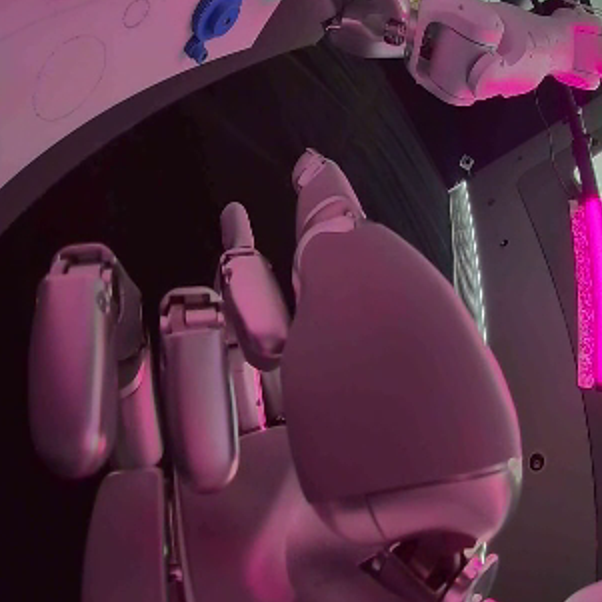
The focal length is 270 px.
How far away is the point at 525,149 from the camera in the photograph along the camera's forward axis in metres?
1.807

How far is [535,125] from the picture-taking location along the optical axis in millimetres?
1726

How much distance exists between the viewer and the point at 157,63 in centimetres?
21.0

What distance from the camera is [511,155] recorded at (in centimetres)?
189.5

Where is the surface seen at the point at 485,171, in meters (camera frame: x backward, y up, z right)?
(-2.048, 0.946, 1.736)

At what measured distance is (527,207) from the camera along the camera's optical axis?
5.203ft

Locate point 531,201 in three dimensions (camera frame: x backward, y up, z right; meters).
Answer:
(-1.578, 0.582, 1.803)

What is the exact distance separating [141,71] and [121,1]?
9.2 cm

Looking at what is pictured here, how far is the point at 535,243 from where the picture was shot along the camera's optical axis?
143.4cm

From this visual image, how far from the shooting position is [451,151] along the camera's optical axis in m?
2.080

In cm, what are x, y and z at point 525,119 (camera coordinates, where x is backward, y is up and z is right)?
(-173.4, 130.6, 209.6)

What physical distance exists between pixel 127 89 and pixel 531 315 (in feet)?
6.301

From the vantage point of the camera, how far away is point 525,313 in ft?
4.311

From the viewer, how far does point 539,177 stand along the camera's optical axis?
159.8 centimetres
